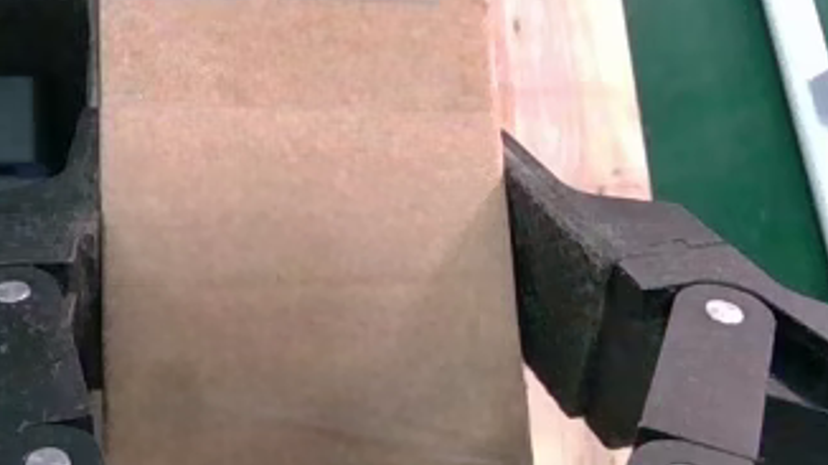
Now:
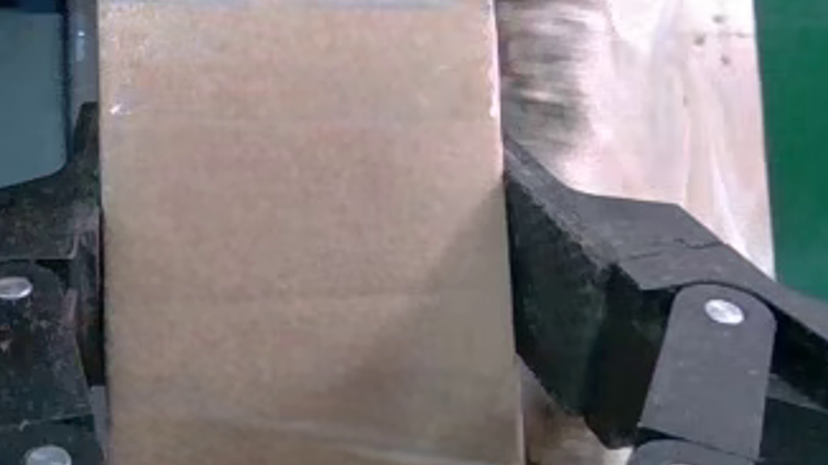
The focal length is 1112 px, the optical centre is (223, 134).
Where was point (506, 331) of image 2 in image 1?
moved
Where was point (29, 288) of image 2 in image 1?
on the gripper
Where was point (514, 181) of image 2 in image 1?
on the gripper
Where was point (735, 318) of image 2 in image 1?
on the gripper
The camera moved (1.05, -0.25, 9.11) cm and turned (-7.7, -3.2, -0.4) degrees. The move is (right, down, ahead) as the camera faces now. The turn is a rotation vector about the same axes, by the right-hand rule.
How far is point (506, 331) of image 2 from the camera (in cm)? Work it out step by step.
Match in image 1: it moved, so can't triangulate
Depth: about 13.9 cm
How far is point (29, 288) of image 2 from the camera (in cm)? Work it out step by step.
Match in image 1: it moves with the camera, so can't triangulate
Depth: about 11.4 cm
